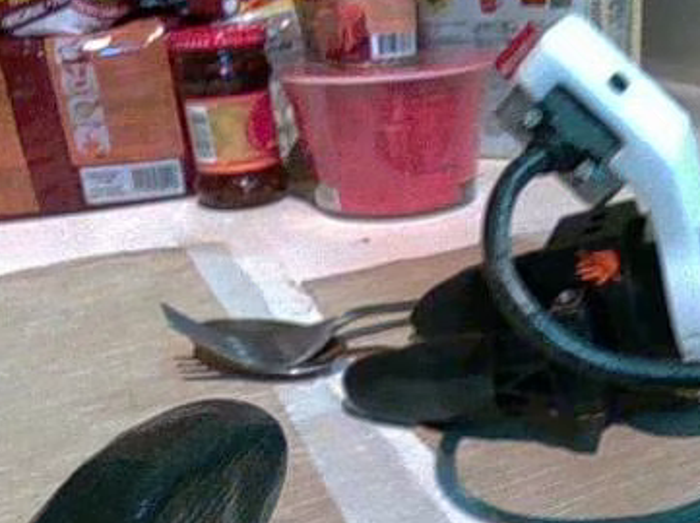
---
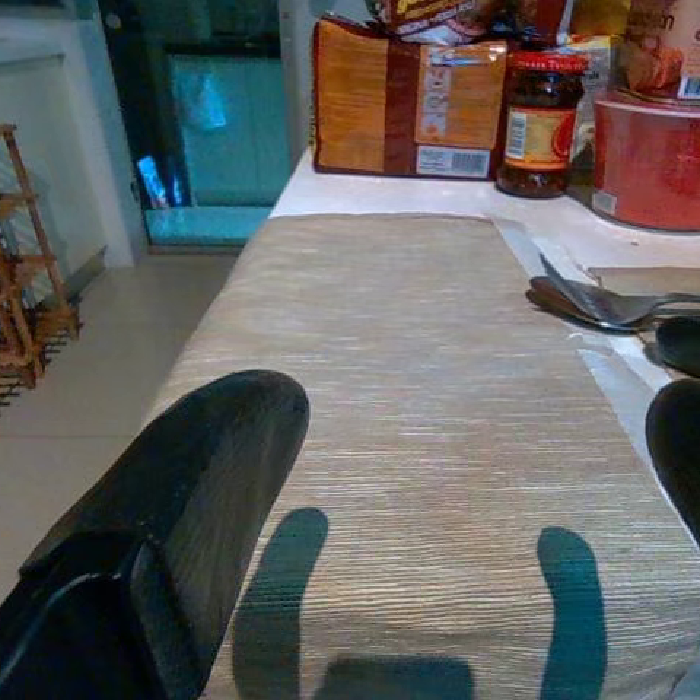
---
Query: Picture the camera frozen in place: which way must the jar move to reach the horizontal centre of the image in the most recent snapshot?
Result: left
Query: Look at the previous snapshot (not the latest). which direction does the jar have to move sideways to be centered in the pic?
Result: right
